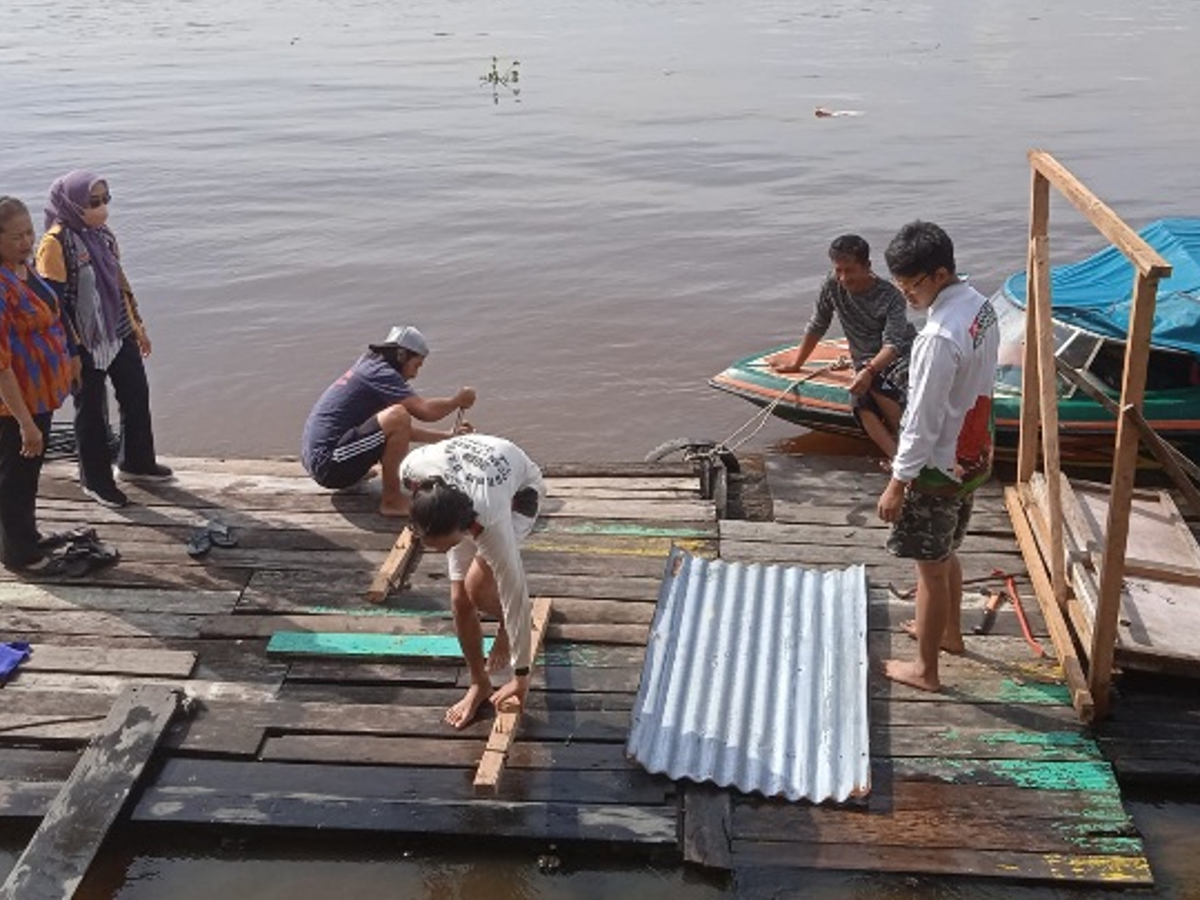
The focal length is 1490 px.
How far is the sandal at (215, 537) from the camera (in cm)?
727.3
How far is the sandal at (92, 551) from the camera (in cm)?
701.2
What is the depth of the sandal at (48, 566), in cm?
694.5
